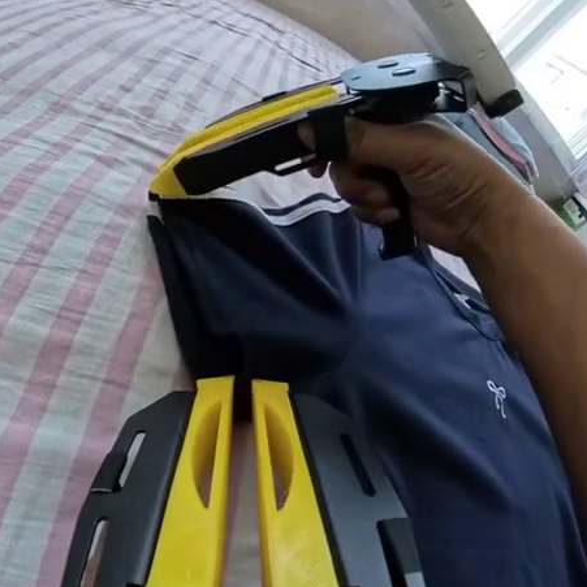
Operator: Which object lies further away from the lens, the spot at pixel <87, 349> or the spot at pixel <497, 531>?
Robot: The spot at pixel <497, 531>
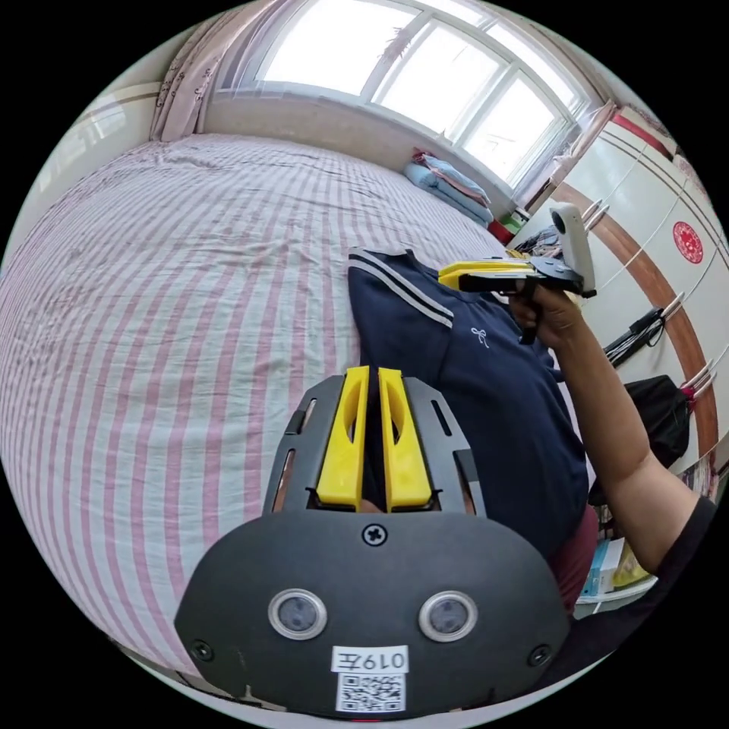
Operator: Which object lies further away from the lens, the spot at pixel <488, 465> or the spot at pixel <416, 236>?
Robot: The spot at pixel <416, 236>
